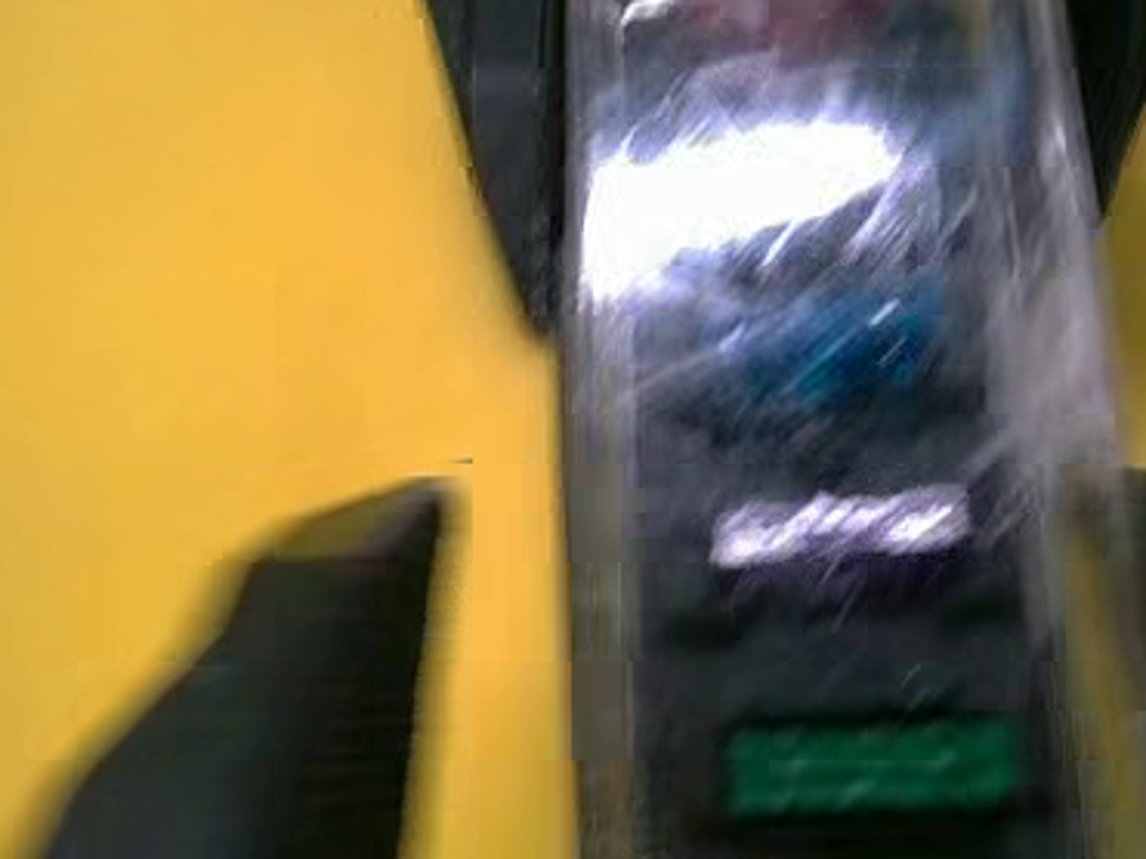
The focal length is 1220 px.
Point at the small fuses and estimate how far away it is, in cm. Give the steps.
Location: (872, 761)
Opposite edges: (570, 492), (1119, 468)
Apparent size = √((1119 − 570)² + (492 − 468)²) = 550 px
Physical size ≈ 4.4 cm
Distance = focal length × physical size ÷ apparent size = 1220 × 4.4 ÷ 550 = 9.8 cm
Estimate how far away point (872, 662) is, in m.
0.097
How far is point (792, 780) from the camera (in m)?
0.095
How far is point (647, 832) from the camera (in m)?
0.095
